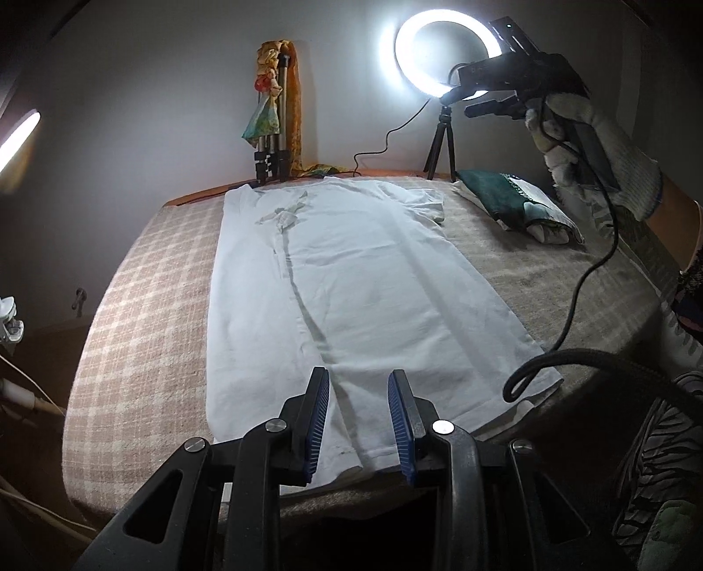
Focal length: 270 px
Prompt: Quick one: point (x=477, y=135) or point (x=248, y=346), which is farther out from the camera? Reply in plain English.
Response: I'd go with point (x=477, y=135).

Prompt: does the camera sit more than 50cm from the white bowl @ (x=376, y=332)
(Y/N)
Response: I can't spot any white bowl.

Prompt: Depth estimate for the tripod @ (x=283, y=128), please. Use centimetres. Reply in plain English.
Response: Maybe 48.0cm.

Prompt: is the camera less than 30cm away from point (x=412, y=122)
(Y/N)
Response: N

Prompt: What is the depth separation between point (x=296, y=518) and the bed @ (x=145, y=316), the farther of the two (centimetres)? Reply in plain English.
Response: The gap is 11.7cm.

